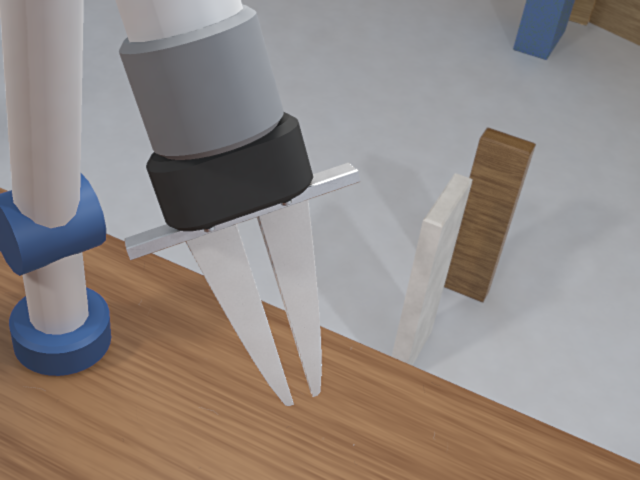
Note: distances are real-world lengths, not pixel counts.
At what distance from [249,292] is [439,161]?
2062 millimetres

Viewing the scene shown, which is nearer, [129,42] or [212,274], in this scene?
[129,42]

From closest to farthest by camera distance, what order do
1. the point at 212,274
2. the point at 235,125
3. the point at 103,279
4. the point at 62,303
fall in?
the point at 235,125
the point at 212,274
the point at 62,303
the point at 103,279

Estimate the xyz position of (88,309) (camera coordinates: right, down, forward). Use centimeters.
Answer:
(-19.4, 5.8, 72.0)

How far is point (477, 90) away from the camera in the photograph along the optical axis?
8.932 ft

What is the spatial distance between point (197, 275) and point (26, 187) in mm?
251

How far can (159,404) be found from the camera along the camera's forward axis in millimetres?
696

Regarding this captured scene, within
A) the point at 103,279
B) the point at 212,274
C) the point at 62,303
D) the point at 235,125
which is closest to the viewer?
the point at 235,125

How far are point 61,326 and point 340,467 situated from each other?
0.817 ft

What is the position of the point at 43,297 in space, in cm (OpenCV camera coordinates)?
(-21.5, 4.5, 66.8)

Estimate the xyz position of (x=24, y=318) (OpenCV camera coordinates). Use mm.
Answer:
(-242, 64, 705)

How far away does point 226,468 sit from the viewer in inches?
25.86

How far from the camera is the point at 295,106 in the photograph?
2.541m

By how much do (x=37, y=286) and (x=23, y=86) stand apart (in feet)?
0.635

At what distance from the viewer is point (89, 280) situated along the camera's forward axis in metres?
0.795

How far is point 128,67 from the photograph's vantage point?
0.332 m

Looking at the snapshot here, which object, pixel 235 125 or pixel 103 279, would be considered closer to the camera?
pixel 235 125

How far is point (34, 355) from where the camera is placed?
689mm

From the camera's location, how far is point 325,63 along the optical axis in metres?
2.755

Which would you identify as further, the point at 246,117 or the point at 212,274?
the point at 212,274

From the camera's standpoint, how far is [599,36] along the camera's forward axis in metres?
3.111

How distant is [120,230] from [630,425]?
3.973 ft

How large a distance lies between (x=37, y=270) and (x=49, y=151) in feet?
0.408
